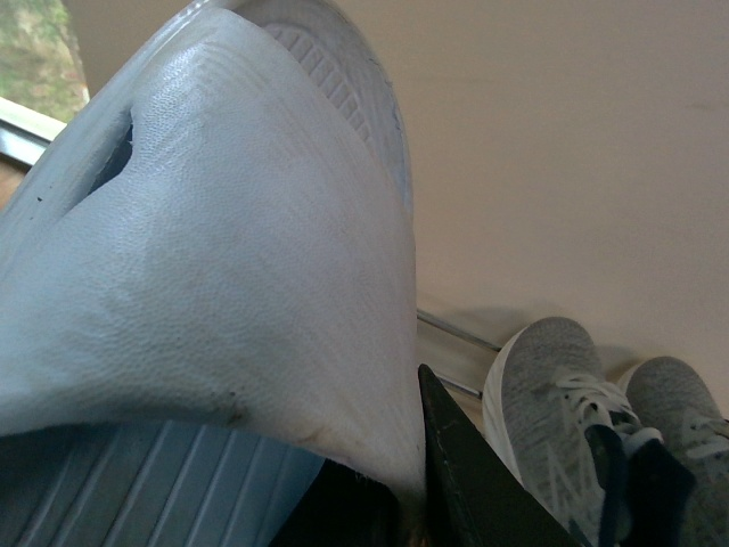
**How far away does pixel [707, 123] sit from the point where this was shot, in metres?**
0.276 metres

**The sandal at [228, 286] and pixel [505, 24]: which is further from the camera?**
Pixel [505, 24]

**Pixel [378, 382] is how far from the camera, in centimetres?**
6.9 centimetres

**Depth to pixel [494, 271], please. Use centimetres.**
39.7 centimetres

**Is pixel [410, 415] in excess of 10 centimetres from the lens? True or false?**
False

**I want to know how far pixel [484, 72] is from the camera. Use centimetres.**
29.4 centimetres

